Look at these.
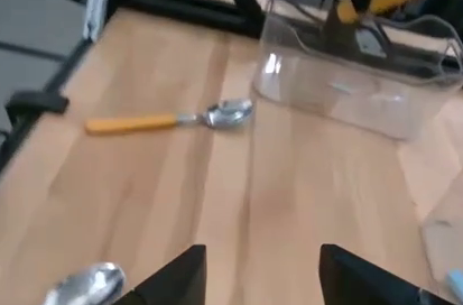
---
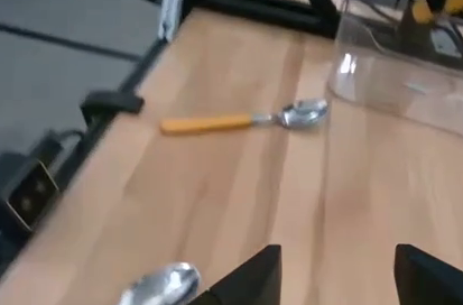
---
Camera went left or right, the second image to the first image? right
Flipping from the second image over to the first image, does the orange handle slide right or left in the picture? left
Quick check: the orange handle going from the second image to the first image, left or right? left
